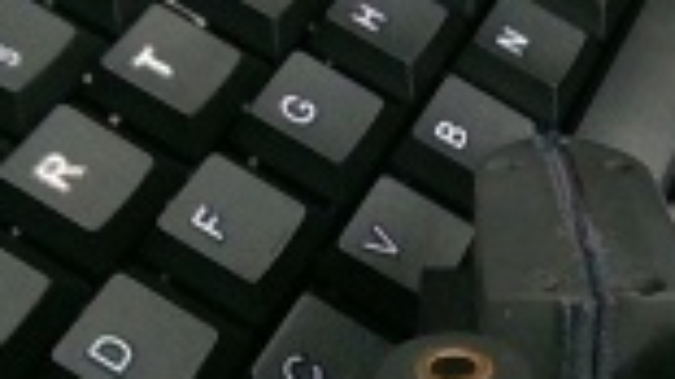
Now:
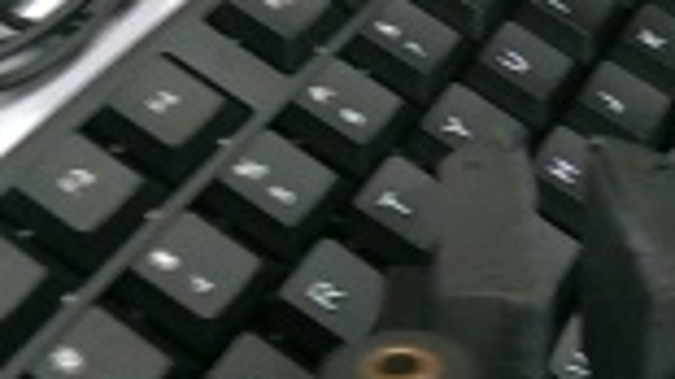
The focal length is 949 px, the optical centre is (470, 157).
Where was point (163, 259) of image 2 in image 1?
out of view
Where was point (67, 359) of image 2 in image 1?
out of view
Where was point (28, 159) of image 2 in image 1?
out of view
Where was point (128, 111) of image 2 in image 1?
out of view
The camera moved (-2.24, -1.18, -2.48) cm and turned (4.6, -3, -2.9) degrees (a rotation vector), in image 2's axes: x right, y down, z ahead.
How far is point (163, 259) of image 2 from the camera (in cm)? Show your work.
Match in image 1: out of view, so can't triangulate
Depth: about 13.7 cm
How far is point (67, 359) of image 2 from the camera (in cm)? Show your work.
Match in image 1: out of view, so can't triangulate
Depth: about 12.7 cm
